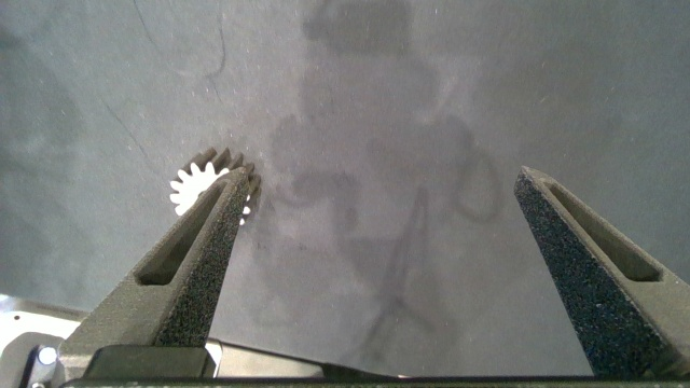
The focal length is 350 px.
**Question:** What depth would a depth sensor at the camera report for the surface at [19, 293], in cm? Just the number.
**Answer:** 29.8

**Question:** What depth would a depth sensor at the camera report for the surface at [479, 32], in cm? Just the number.
**Answer:** 20.2

**Question:** What depth would a depth sensor at the camera report for the surface at [363, 350], in cm? Just the number.
**Answer:** 32.1

**Question:** What depth would a depth sensor at the camera report for the surface at [51, 178], in cm? Just the number.
**Answer:** 24.9

**Question:** What depth would a depth sensor at the camera report for the surface at [316, 37], in cm? Just the number.
**Answer:** 20.5

**Question:** What depth would a depth sensor at the camera report for the surface at [376, 255], in cm? Just the number.
**Answer:** 27.3

**Question:** what depth is the surface at [419, 269] at
Use cm. Just the number.
**Answer:** 27.9

**Question:** how far between the surface at [376, 255] and the surface at [316, 37]
Use cm. Just the number.
**Answer:** 16.1

